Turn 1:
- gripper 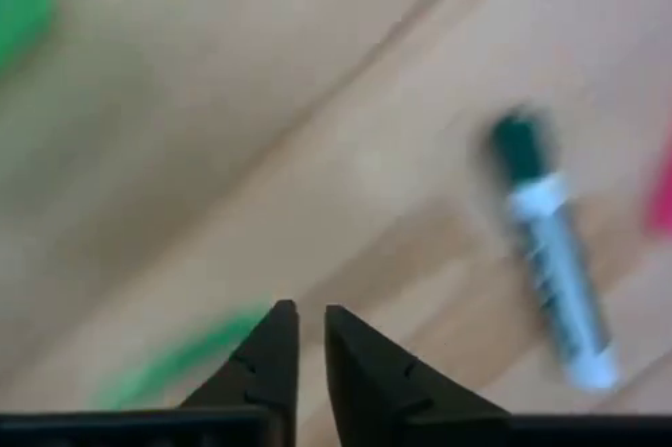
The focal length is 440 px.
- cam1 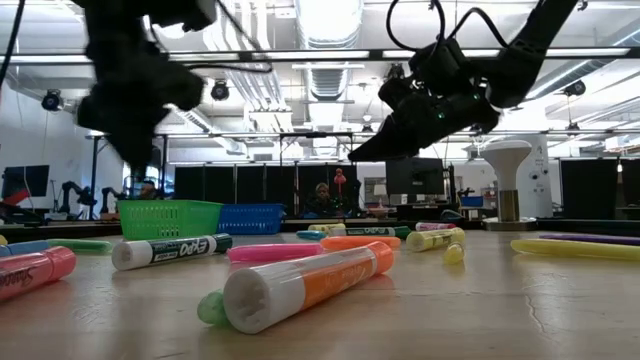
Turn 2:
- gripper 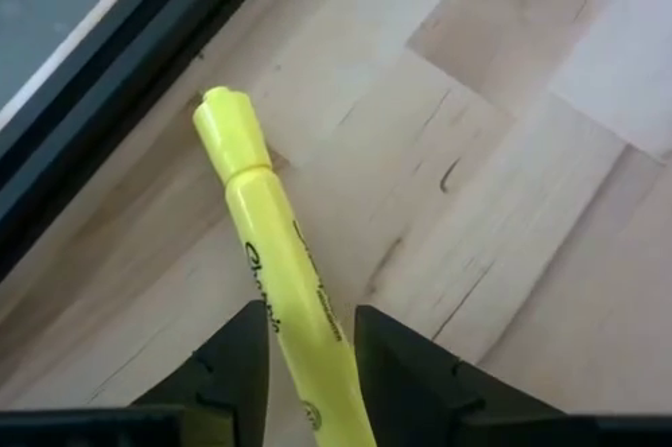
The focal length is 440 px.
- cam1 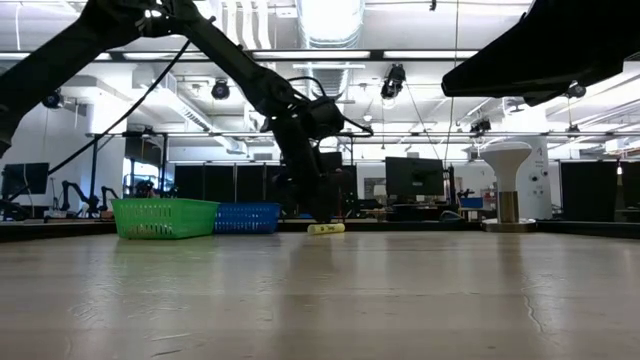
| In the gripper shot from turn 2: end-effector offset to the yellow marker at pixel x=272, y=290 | Left: 0.011 meters, up: 0.004 meters and forward: 0.010 meters. |
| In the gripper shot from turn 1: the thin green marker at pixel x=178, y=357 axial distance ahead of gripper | 0.060 meters. |
